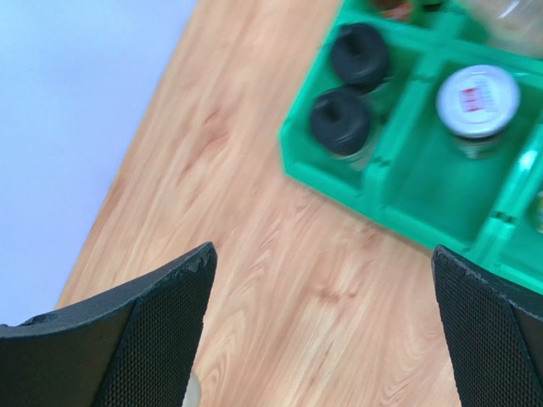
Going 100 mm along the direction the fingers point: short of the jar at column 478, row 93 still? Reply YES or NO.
YES
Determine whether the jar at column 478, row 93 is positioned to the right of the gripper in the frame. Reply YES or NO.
YES
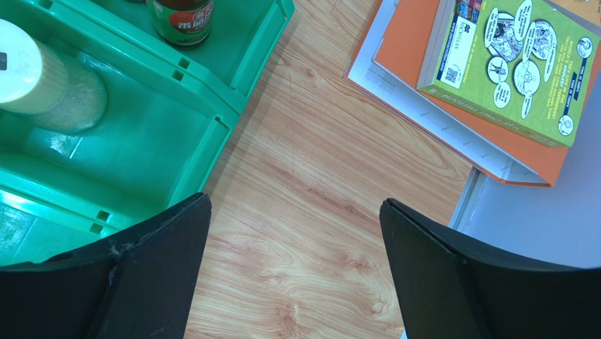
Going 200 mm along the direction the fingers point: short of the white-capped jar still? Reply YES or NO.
NO
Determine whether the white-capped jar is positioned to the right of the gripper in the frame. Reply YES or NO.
NO
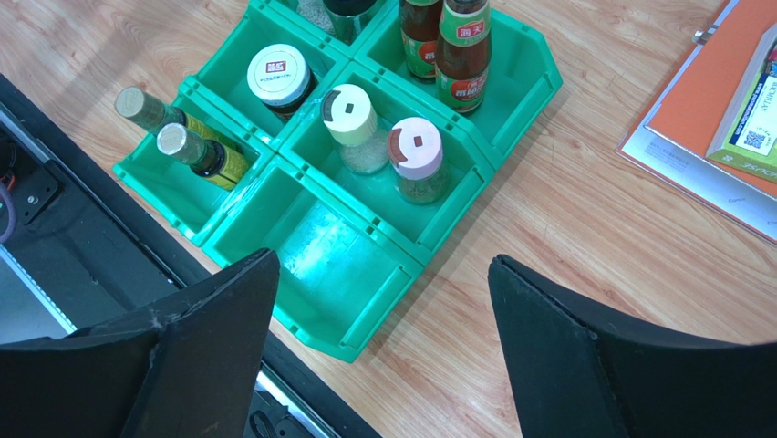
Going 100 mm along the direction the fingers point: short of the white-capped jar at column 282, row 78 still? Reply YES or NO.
YES
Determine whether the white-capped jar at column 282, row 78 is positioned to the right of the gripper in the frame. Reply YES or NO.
NO
